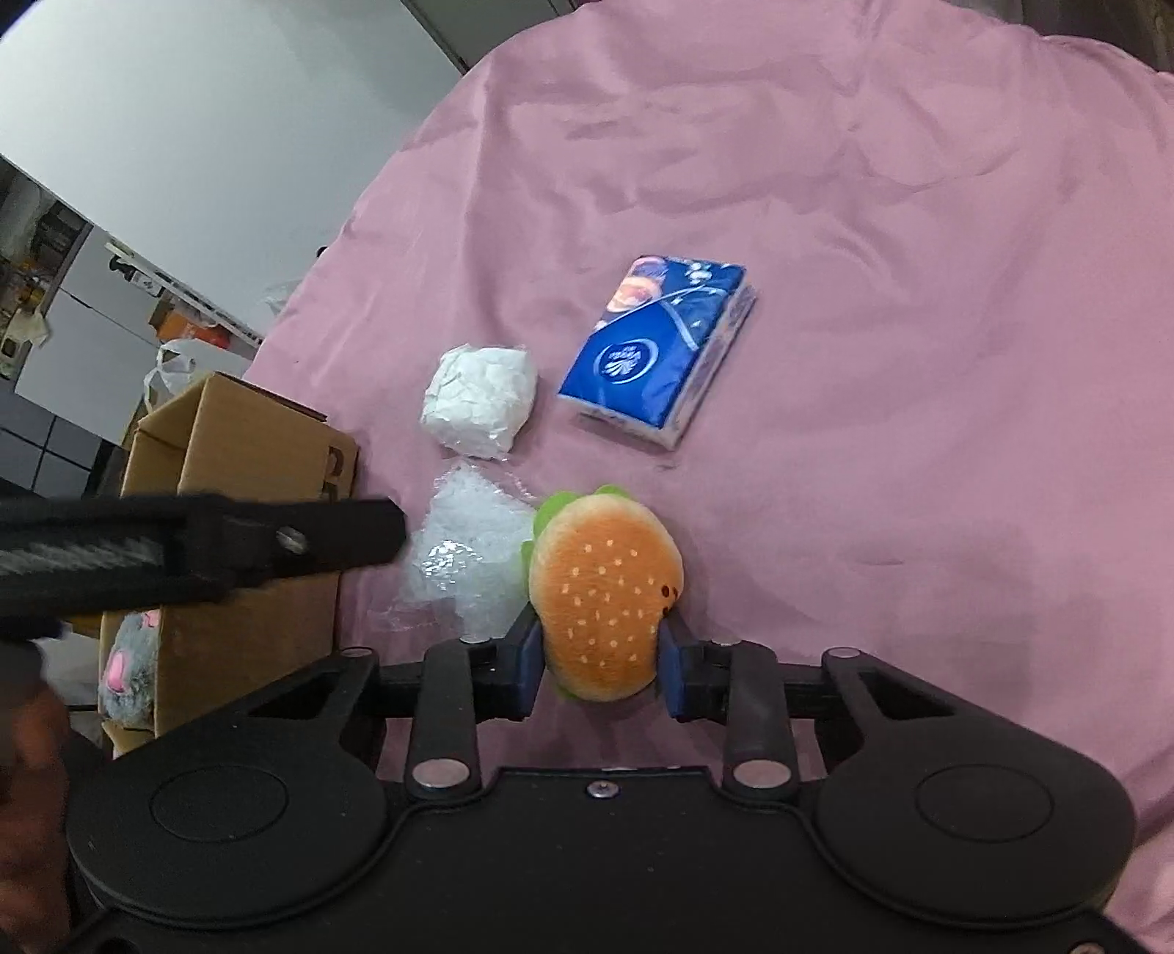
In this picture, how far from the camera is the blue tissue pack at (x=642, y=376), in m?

Its depth is about 0.18 m.

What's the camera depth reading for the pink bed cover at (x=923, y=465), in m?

The depth is 0.15 m.

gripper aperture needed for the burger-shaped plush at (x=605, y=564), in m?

Maybe 0.04 m.

